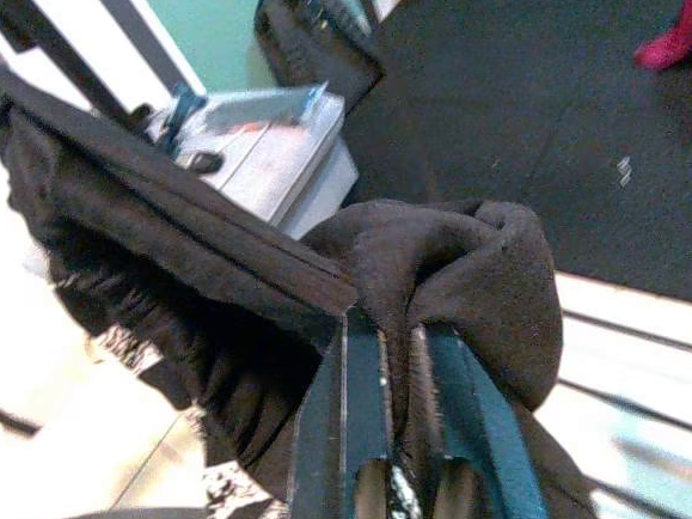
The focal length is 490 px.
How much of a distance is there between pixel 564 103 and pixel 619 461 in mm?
740

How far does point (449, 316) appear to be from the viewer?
0.308 feet

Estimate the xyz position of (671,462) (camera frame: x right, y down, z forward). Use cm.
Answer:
(44.6, 27.8, 67.0)

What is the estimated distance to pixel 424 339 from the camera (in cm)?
8.3

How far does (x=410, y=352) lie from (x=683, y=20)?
126.7 centimetres

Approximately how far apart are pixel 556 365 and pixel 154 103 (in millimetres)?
1013

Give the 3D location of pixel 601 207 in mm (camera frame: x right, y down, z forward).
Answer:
(474, -97, 891)

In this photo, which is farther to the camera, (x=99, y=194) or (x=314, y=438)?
(x=99, y=194)

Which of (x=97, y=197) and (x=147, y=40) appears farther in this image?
(x=147, y=40)

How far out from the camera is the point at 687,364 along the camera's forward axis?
2.351 feet

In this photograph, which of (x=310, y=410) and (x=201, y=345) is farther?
(x=201, y=345)

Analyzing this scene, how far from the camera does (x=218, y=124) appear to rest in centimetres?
93.2

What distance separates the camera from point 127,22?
2.920 ft

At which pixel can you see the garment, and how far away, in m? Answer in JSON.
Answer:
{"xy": [469, 286], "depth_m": 0.099}

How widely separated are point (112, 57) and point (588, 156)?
0.940 metres

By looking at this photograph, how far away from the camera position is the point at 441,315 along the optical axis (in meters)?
0.092

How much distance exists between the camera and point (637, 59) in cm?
105.6

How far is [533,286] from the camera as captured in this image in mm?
112
